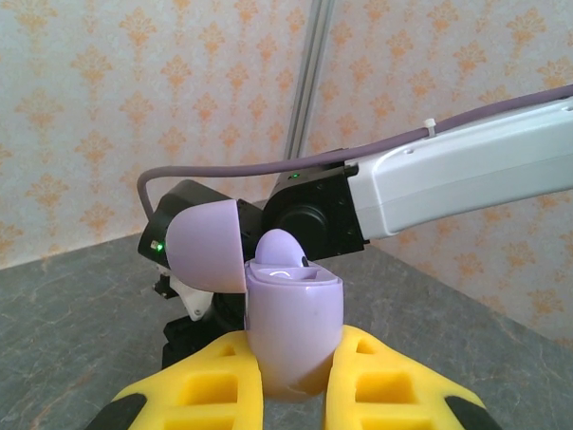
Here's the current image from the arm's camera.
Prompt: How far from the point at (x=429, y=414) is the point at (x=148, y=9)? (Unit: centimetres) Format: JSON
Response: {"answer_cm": 66.5}

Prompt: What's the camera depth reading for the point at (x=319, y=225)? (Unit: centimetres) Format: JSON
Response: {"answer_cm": 23.4}

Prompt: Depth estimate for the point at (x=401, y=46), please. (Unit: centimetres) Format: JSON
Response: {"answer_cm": 74.1}

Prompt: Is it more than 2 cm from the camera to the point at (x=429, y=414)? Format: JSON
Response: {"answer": true}

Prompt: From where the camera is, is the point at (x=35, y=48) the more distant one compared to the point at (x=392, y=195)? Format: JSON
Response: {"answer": true}

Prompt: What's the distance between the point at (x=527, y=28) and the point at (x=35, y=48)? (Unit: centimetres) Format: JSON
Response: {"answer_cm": 74.0}

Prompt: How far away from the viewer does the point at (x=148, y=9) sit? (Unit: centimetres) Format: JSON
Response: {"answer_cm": 57.2}

